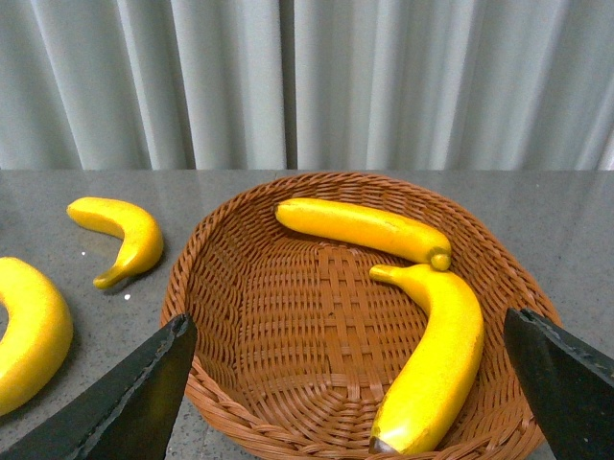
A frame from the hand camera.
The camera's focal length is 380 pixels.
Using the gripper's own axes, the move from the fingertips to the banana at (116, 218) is 8.6 inches to the left, 4.9 inches down and 11.6 inches forward.
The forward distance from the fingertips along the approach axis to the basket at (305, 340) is 5.4 inches.
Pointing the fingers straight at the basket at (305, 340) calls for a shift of 0.4 inches to the left and 5.8 inches down.
